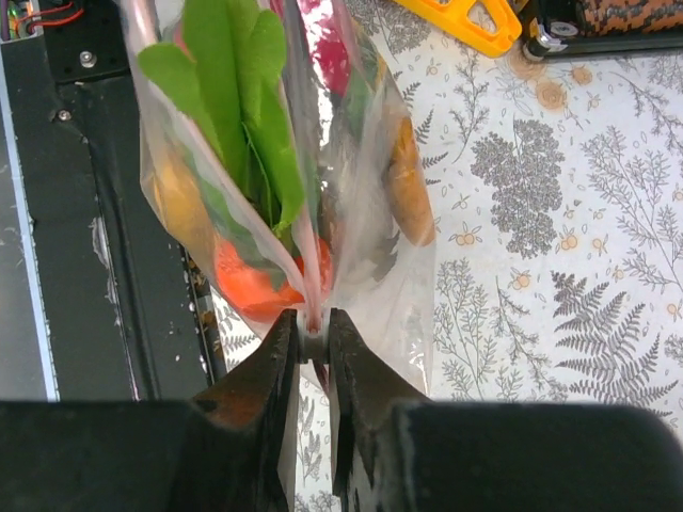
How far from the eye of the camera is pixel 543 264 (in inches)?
16.67

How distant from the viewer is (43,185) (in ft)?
1.251

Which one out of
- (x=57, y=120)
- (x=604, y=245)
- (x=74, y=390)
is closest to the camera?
(x=74, y=390)

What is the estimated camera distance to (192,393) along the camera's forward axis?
37.2 centimetres

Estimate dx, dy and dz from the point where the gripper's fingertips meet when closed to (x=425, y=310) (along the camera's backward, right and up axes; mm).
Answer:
(-248, 79, -27)

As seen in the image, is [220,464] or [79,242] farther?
[79,242]

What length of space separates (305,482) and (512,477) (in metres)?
0.070

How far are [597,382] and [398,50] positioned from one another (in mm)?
350

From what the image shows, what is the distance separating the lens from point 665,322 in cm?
42.7

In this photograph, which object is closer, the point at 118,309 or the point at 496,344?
the point at 118,309

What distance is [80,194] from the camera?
0.384 meters

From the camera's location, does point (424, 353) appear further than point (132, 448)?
Yes

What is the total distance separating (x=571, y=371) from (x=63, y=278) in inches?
17.42

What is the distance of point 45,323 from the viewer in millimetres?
365

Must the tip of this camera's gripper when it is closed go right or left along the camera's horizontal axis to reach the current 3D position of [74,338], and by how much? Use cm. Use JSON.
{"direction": "left", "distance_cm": 21.1}

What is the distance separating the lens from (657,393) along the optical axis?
416 millimetres

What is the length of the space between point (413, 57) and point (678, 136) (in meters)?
0.266

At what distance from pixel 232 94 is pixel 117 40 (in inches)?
14.80

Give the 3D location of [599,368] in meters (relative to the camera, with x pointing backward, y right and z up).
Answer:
(-0.414, 0.226, -0.099)

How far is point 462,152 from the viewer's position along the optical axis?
43.1cm

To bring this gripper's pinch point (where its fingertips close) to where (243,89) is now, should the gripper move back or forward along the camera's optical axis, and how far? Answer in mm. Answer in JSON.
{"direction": "back", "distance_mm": 37}

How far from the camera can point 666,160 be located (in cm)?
45.3

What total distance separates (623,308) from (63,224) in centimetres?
49.7

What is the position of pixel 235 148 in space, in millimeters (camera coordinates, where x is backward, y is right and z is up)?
(-113, -26, 27)

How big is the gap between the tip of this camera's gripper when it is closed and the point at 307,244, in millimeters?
32

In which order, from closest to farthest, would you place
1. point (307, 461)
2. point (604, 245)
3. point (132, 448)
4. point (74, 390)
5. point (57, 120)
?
point (132, 448) < point (307, 461) < point (74, 390) < point (57, 120) < point (604, 245)

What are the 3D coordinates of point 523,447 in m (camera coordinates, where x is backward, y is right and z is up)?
(-0.032, 0.012, -0.013)
